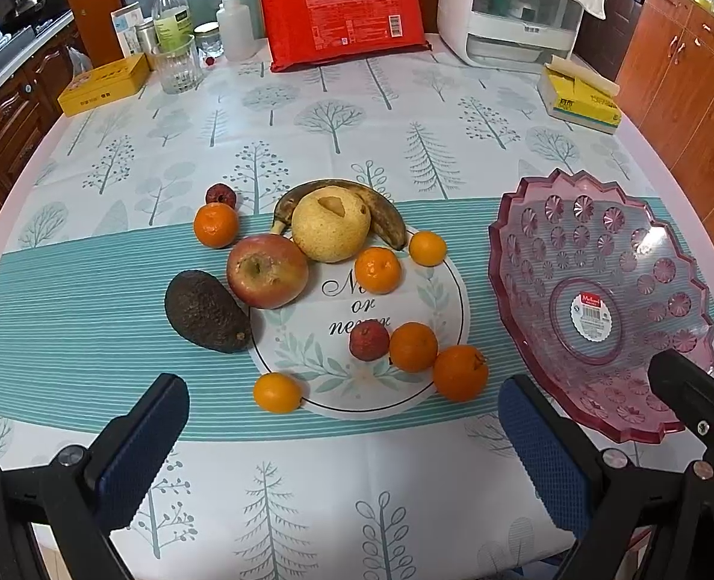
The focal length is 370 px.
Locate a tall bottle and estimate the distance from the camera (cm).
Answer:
[171,15], 47.1 cm

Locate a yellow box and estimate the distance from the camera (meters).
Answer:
(580, 97), 0.452 meters

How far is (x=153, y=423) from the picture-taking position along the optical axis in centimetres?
8.4

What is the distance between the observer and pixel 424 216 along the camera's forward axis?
1.237ft

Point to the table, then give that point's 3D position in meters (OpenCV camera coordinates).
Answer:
[41, 238], at (-0.418, -0.063, 0.355)

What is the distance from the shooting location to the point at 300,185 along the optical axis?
14.18 inches

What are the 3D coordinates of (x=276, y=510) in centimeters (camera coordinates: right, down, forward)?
(-5.8, 16.6, 23.8)

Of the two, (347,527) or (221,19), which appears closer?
(347,527)

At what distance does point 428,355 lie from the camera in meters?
0.276

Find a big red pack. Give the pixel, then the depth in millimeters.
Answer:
[342, 18], 479 millimeters

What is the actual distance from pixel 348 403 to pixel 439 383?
7.3 centimetres

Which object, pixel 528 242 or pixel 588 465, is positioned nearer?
pixel 588 465

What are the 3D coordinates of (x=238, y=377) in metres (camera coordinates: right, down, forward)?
(-0.097, 0.073, 0.289)

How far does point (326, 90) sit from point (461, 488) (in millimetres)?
531

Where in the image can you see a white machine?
[510, 15]

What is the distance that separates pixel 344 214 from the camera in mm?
309

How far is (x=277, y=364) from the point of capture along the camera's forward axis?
29.7 cm

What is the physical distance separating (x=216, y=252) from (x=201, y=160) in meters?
0.154

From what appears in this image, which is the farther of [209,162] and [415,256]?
[209,162]

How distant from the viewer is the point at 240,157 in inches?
16.50

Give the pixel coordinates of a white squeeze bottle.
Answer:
[236,28]

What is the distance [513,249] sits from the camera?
0.306 m

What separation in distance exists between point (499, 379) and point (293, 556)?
21.8 centimetres
